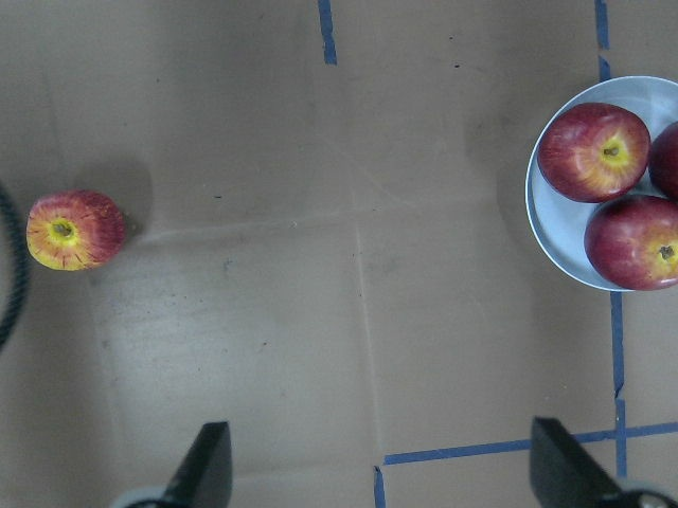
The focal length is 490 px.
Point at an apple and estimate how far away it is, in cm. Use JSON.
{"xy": [594, 148], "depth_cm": 36.5}
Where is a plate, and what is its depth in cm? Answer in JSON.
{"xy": [558, 219], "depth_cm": 43.8}
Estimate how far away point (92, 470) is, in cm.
47.4
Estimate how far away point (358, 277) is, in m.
0.450
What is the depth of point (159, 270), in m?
0.449
